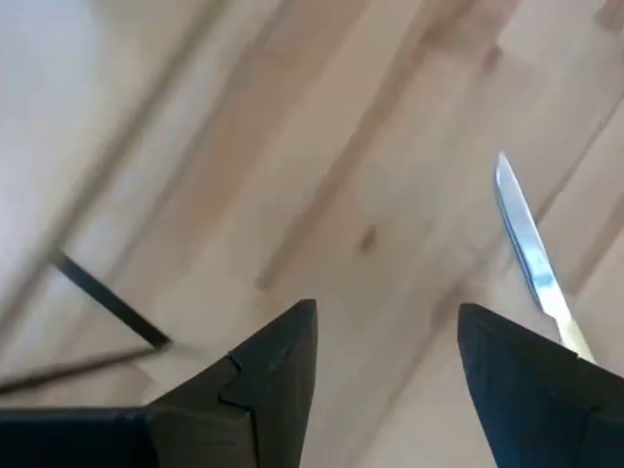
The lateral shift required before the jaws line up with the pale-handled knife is 3.8 in right.
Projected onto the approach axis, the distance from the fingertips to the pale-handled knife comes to 6.5 in.
